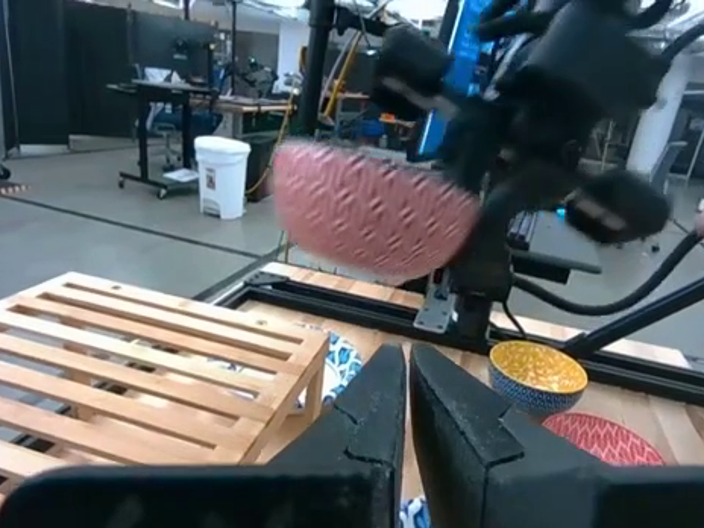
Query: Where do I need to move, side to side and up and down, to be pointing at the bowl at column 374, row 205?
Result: 0.5 cm left and 0.7 cm up should do it.
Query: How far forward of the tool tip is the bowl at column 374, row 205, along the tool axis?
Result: About 14.0 cm, forward only.
